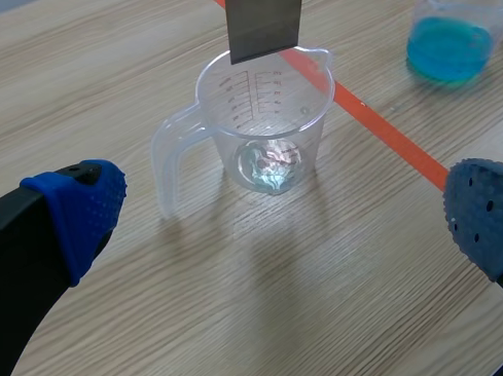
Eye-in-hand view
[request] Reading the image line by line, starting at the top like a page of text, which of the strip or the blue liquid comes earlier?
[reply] the blue liquid
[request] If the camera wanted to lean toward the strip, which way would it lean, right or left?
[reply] right
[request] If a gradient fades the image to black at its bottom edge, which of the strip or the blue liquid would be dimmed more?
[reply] the strip
